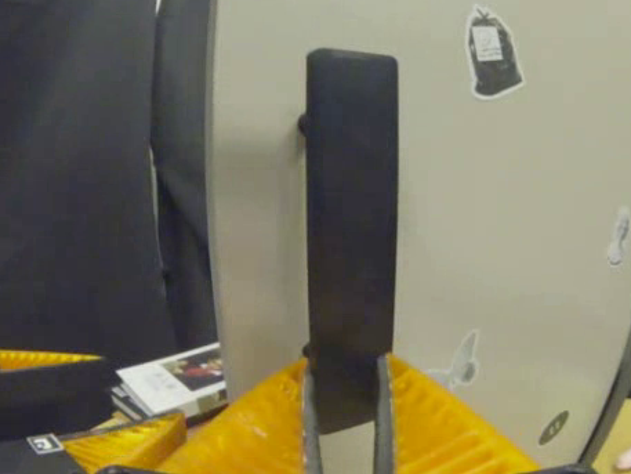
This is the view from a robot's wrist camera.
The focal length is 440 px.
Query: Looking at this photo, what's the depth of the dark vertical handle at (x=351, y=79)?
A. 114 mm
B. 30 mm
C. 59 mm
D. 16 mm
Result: A
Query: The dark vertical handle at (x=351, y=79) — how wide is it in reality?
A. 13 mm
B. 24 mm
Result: B
